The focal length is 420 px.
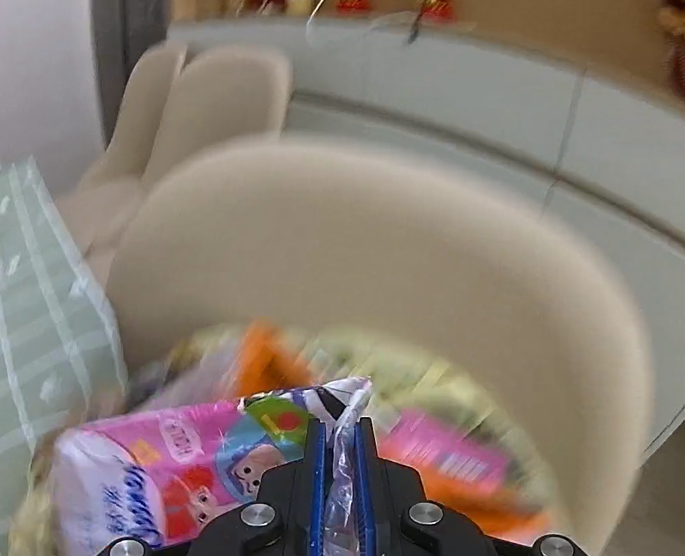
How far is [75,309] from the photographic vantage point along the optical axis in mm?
276

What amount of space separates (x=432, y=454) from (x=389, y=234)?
0.113 metres

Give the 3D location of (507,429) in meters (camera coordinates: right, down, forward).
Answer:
(0.083, 0.074, 0.191)

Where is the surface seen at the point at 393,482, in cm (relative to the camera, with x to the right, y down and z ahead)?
(1.2, 4.8, 9.2)

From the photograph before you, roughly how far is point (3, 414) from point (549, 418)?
1.045 feet

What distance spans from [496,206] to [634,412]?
0.128 metres

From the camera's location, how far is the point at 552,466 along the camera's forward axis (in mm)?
180

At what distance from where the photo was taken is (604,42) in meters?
0.665

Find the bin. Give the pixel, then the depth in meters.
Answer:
(445, 388), 0.211 meters

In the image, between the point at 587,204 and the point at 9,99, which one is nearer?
the point at 587,204

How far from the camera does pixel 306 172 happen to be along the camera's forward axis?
0.783 feet

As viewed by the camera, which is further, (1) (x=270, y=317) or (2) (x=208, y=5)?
(2) (x=208, y=5)

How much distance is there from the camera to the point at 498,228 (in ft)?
0.669

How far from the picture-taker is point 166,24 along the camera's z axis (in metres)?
1.174

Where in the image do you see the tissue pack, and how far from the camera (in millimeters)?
[158,483], 111 millimeters

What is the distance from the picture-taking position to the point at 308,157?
242 millimetres

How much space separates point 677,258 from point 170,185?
27.24 inches

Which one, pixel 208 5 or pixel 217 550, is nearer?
pixel 217 550

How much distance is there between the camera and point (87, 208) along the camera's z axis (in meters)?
1.058
